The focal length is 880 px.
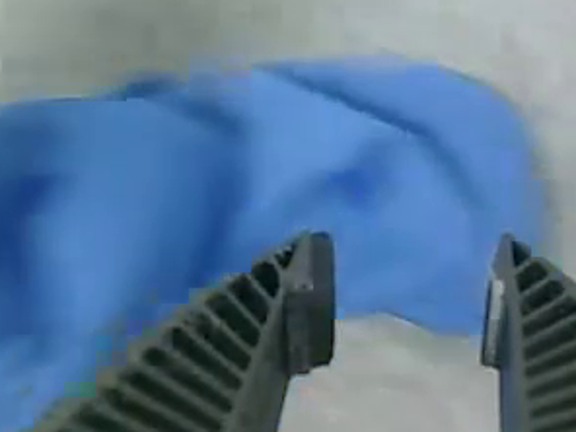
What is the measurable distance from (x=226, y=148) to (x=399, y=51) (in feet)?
0.279

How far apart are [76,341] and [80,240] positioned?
2.8cm

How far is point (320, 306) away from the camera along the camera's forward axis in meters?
0.125

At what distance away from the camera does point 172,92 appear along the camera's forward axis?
1.021ft

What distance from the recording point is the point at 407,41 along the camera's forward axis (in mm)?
325

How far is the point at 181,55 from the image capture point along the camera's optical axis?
324mm

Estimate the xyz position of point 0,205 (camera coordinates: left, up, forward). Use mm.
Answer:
(81, 4, 264)

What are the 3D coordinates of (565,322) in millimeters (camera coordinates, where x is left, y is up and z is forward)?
(-35, -14, 110)

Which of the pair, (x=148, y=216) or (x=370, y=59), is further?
(x=370, y=59)

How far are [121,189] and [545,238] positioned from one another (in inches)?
6.11

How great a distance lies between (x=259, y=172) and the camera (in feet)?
0.928

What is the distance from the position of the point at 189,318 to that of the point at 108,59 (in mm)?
227

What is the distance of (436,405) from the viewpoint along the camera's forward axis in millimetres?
316

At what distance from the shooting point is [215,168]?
0.278 meters

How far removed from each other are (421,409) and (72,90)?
16.8cm

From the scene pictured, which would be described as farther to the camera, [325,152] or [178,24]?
[178,24]

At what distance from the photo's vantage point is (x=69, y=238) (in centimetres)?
26.1

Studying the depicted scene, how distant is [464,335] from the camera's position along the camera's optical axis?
316 millimetres

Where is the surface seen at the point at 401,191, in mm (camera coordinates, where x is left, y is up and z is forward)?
(-37, 8, 282)

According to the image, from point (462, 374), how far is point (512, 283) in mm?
203
